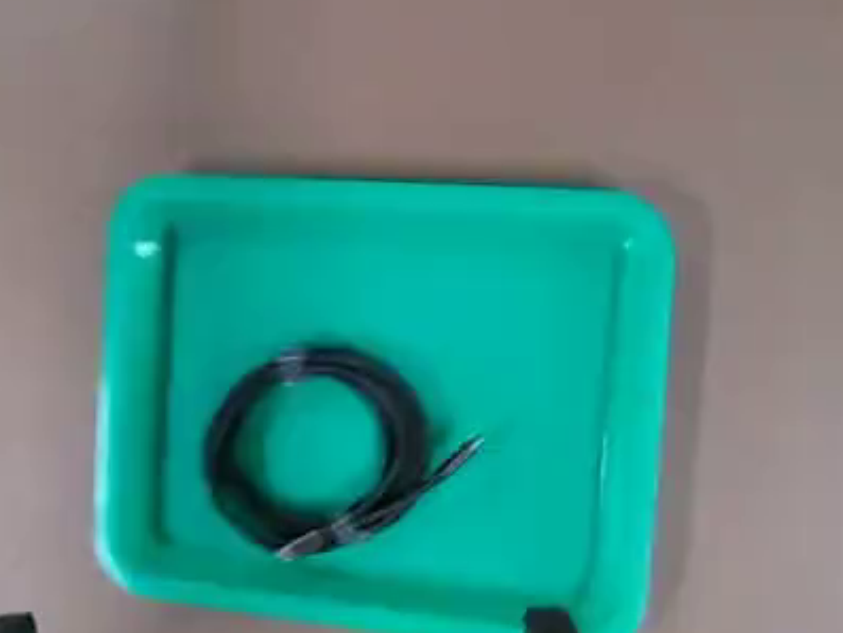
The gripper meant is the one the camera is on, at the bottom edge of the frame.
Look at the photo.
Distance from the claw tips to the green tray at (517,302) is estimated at 35.9 centimeters.
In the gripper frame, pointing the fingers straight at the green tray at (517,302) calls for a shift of 11.6 centimeters right and 3.0 centimeters up.
